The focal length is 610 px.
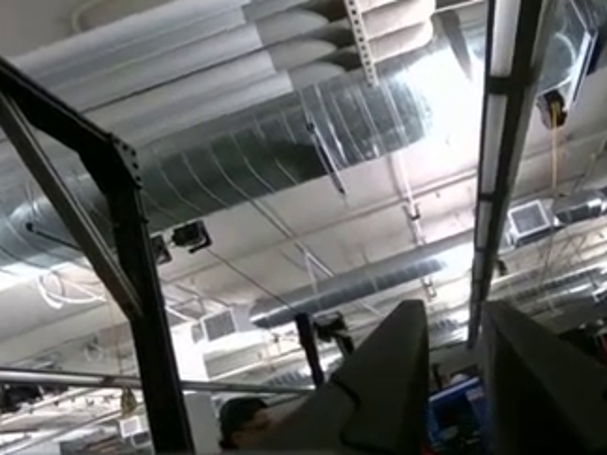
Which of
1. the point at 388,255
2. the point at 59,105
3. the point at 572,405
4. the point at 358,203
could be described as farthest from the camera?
the point at 388,255

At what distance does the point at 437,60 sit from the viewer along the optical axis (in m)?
2.563

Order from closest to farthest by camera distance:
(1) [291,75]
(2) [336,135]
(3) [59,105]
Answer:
1. (3) [59,105]
2. (1) [291,75]
3. (2) [336,135]

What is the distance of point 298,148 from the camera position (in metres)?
2.753

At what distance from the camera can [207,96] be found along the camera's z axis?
2.228m

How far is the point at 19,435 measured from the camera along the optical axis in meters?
6.423

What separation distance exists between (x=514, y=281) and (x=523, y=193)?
983 mm

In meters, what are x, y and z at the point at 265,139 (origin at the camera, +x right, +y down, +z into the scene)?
(-0.158, -0.387, 2.732)

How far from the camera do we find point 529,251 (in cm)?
582.0

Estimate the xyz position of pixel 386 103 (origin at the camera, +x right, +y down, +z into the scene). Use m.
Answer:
(0.372, -0.547, 2.665)

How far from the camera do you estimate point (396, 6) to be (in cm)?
199.4

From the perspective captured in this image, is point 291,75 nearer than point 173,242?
Yes

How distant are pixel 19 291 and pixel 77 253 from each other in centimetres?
130.9

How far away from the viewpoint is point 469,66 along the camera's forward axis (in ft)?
8.469

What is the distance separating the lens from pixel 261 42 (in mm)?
2018

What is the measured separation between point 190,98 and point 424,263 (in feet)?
11.848

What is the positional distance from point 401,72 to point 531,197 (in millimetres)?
3301

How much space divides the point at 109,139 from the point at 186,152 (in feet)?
6.581

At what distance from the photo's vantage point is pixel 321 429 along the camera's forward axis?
0.206ft

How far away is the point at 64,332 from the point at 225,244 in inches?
59.36

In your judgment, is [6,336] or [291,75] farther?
[6,336]

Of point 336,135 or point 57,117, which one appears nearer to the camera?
point 57,117

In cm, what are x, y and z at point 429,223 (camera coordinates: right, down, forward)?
(115.4, -3.6, 543.7)
